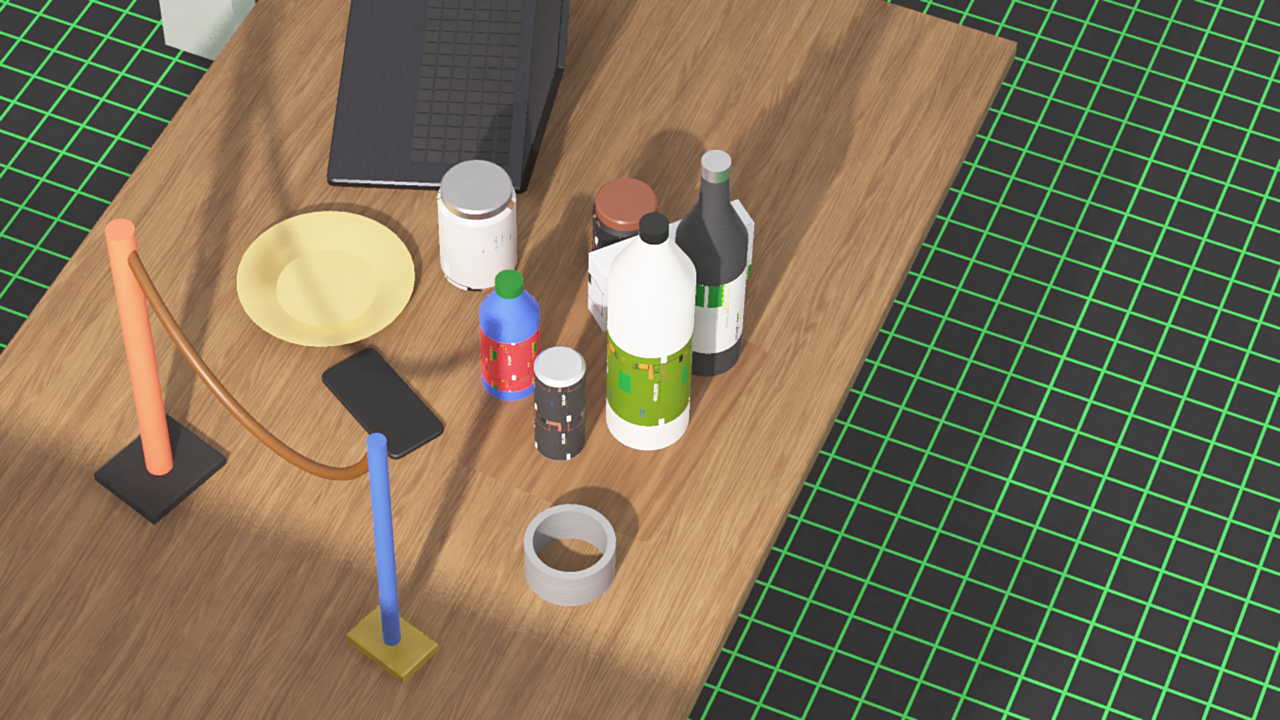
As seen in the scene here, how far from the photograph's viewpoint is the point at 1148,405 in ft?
13.874

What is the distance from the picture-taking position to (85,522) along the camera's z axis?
3.156 metres

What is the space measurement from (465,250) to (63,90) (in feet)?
4.779

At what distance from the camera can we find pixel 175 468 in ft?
10.442

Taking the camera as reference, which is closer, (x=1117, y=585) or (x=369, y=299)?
(x=369, y=299)

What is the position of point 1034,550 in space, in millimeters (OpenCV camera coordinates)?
(525, 253, 4071)

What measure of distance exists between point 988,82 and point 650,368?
0.689 m

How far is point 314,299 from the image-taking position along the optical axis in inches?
131.65

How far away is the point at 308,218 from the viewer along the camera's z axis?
3.397 m

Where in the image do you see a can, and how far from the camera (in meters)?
[559,403], 3.135 meters

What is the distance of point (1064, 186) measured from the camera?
14.704ft

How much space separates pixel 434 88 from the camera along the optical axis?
11.600 feet

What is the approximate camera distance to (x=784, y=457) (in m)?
3.226

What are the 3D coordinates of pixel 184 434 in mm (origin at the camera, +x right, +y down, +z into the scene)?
(-478, 78, 3211)

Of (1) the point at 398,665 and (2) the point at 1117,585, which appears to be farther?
(2) the point at 1117,585

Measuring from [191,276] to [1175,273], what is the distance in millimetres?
1617

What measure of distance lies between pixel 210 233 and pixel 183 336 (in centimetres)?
46.9

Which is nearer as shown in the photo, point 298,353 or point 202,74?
point 298,353
